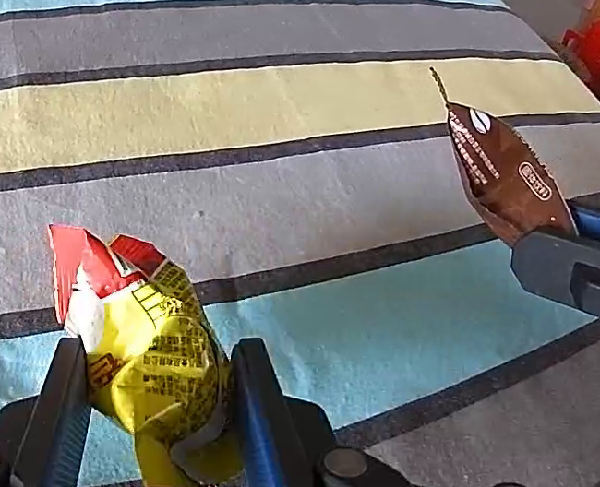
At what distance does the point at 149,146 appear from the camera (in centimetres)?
18.8

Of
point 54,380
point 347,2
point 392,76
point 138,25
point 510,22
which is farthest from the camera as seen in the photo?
point 510,22

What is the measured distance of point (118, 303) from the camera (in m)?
0.106

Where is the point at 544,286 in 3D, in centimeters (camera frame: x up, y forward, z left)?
(-1.3, 14.9, -6.9)

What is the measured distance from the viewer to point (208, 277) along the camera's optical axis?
163 millimetres

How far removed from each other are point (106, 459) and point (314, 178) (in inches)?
4.61

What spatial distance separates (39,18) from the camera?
217 mm

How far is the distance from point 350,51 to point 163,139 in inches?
4.34

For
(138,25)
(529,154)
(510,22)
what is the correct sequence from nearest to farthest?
(529,154) < (138,25) < (510,22)

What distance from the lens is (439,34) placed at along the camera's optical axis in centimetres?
28.8

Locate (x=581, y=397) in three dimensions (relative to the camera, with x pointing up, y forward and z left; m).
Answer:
(-0.052, 0.173, -0.099)

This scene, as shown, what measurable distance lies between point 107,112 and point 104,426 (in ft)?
0.377

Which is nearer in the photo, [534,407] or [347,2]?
[534,407]

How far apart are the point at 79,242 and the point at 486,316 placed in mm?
131

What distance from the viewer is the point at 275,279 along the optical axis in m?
0.169

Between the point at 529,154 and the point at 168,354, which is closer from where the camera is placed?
the point at 168,354

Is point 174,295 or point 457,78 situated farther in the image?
point 457,78

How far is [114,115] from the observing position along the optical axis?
0.631ft

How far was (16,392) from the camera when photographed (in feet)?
0.414

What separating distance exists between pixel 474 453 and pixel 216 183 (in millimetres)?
118

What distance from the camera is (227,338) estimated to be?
154mm

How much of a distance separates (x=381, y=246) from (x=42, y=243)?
10.7 centimetres

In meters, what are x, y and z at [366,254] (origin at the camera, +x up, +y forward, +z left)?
(-0.004, 0.184, -0.022)
